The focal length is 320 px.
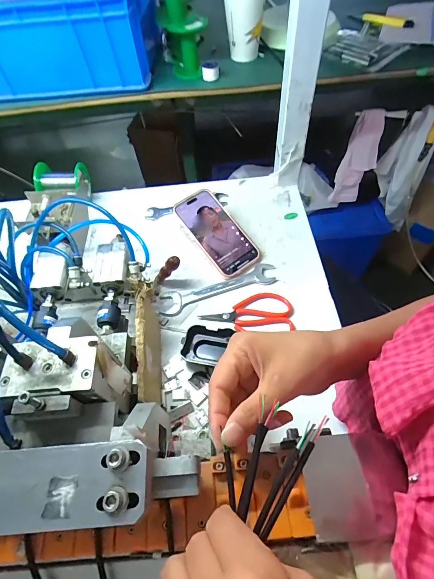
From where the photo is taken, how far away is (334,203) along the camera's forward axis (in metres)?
0.982

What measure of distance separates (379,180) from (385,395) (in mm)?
893

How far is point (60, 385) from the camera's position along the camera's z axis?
0.228m

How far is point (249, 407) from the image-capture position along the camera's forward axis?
8.77 inches

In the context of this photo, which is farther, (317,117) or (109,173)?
(109,173)

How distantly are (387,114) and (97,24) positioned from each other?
2.200 feet

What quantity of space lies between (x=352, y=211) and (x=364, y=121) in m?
0.297

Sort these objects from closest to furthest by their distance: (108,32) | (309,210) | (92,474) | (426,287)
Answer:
(92,474) < (108,32) < (309,210) < (426,287)

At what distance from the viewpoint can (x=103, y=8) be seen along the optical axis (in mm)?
447

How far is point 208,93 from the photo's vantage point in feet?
1.793

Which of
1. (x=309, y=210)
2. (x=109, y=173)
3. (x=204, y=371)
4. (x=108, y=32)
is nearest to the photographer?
(x=204, y=371)

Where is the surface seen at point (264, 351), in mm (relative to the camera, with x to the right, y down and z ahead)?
(36, 47, 239)

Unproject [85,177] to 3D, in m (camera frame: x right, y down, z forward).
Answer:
(-0.232, -0.198, 0.564)

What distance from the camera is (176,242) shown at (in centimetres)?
51.2

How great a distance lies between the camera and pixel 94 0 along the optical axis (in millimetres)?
440

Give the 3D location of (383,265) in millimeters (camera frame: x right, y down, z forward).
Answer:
(644, -94, 1236)

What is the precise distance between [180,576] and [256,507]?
87 millimetres

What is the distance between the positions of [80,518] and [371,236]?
3.429ft

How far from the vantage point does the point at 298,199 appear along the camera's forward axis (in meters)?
0.578

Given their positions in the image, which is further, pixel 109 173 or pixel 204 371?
pixel 109 173

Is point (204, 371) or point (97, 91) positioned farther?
point (97, 91)

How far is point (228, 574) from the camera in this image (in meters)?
0.141

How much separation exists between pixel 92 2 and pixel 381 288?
1.231 metres
